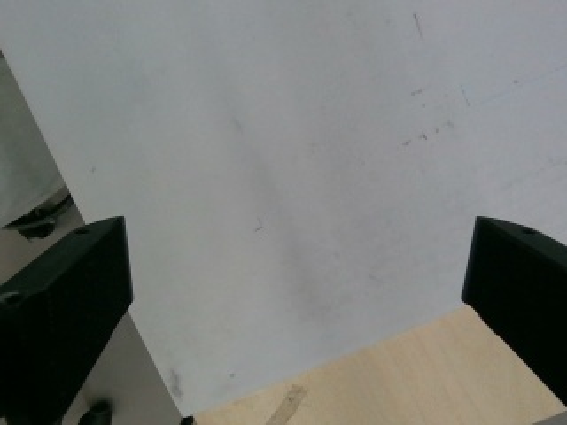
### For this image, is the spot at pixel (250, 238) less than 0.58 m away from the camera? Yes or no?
yes

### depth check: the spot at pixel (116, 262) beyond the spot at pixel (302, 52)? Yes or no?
no

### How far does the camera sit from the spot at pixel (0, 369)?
Around 0.059 m.

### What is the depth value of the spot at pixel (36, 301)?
0.062 m from the camera.

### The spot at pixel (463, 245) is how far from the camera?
It's roughly 0.257 m from the lens.

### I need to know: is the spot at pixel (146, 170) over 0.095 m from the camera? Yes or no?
yes

